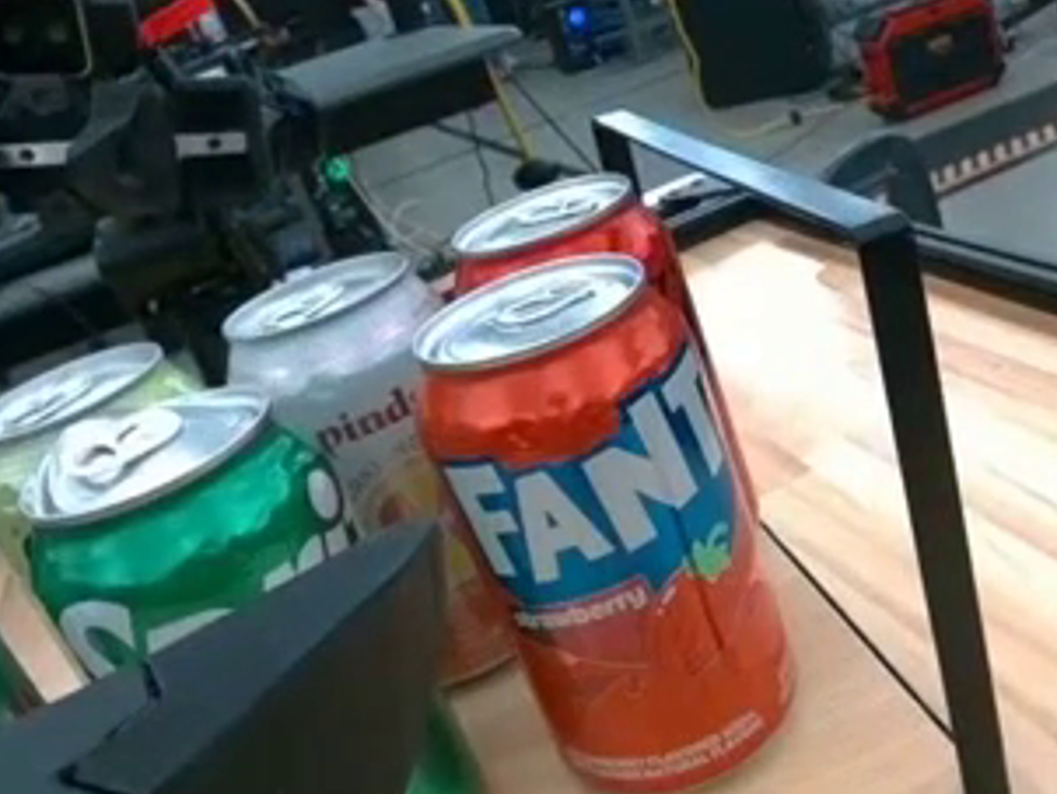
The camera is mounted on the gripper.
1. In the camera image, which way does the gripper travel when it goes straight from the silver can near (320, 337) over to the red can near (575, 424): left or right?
Right.
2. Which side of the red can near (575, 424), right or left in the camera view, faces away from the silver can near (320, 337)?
Right.
